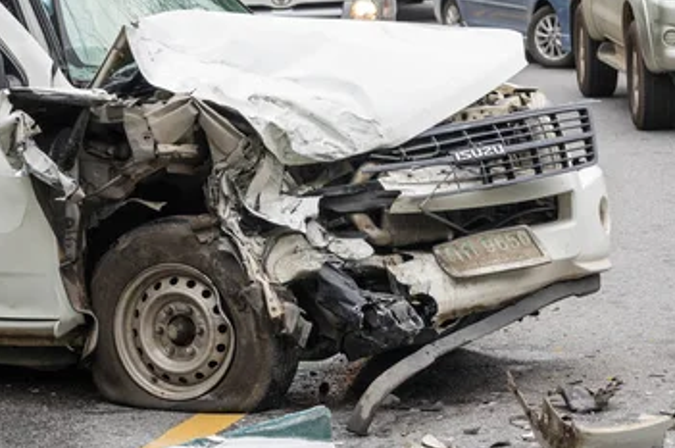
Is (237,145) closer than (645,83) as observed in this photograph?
Yes

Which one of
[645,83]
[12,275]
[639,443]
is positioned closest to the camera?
[639,443]

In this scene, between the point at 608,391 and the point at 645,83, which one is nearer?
the point at 608,391

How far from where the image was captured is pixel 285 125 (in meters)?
9.90

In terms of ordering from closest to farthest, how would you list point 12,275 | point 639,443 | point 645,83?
point 639,443
point 12,275
point 645,83

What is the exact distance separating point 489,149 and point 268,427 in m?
1.52

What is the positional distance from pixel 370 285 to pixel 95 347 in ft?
3.40

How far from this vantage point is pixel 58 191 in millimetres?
10144

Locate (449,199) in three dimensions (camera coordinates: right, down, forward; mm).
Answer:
(382, -86, 10217)

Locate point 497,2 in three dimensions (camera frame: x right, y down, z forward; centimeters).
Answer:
(164, -227, 3055)

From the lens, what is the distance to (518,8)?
30.1m

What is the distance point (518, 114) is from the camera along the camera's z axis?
1058cm

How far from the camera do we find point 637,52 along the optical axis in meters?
22.7

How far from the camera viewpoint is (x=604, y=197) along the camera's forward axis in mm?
11054

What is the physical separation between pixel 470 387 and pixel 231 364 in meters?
1.11

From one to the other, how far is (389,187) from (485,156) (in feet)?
1.38

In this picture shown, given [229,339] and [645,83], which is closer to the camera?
[229,339]

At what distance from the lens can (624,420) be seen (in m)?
9.99

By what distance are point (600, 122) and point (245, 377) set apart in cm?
1372

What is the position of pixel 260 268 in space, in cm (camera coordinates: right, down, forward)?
(-26, 15, 999)

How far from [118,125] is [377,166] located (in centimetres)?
91

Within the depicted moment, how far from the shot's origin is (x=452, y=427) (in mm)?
9845

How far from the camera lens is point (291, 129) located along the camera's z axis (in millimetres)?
9887
